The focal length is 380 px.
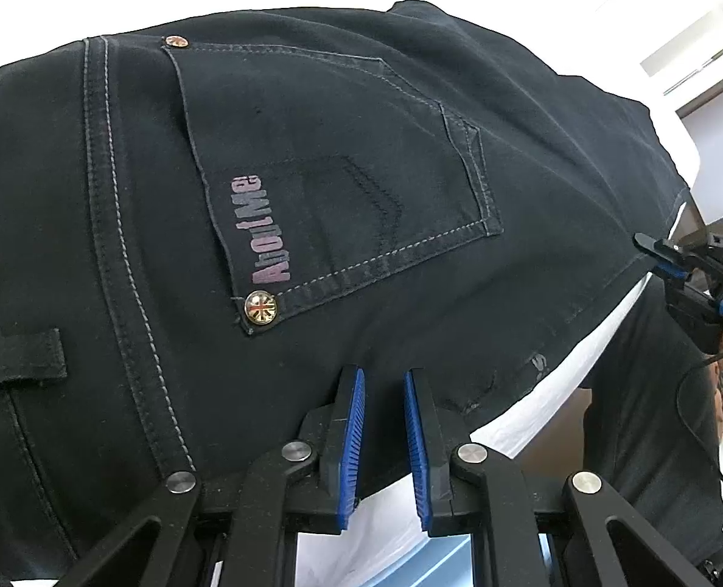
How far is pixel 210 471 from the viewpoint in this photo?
0.298ft

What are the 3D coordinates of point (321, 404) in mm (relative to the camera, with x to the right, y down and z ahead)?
(-13, 34, 114)

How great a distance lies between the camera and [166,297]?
0.103 metres

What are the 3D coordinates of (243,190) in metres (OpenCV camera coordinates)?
(-0.041, -0.035, 0.122)

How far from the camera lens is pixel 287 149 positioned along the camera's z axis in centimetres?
12.9

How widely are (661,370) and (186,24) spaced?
37.6 cm

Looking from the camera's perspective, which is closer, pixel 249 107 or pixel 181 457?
pixel 181 457

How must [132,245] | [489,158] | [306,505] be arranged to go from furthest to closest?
[489,158] → [132,245] → [306,505]

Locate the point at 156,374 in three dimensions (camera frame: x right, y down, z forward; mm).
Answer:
(-58, 23, 94)

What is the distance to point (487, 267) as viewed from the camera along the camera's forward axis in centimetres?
16.0

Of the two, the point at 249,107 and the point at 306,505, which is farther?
the point at 249,107

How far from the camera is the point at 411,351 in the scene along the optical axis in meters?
0.134

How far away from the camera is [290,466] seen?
0.073 meters

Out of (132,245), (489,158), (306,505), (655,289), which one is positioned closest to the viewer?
(306,505)

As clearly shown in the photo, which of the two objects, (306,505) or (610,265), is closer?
(306,505)

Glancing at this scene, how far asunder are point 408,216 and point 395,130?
0.041 meters

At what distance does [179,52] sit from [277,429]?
0.461 feet

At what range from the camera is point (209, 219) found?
115 mm

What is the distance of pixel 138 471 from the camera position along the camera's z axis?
81mm

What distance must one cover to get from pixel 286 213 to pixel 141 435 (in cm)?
8.5

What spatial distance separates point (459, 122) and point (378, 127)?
54 mm

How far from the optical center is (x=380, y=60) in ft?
0.533

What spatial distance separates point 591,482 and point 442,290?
0.318 feet
